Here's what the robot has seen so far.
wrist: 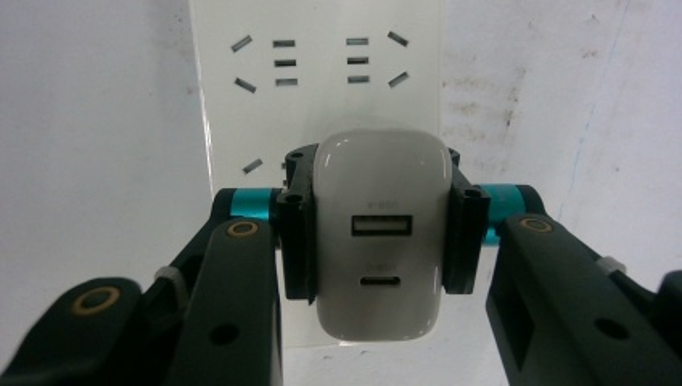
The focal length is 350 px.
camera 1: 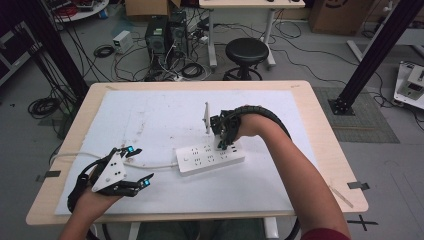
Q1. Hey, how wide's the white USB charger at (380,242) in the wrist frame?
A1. around 3.1cm

